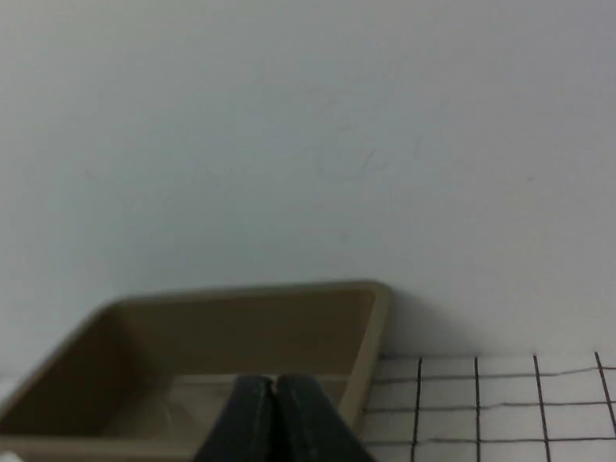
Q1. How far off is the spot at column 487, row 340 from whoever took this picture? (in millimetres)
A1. 654 millimetres.

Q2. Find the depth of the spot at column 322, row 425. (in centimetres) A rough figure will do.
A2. 10 centimetres.

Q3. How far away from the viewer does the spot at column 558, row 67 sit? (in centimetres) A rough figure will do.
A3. 54 centimetres.

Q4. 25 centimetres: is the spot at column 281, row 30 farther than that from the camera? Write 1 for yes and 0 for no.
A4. 1

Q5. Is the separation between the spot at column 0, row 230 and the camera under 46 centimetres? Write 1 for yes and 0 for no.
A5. 0

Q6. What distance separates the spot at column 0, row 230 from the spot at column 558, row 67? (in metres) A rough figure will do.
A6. 0.54 metres.

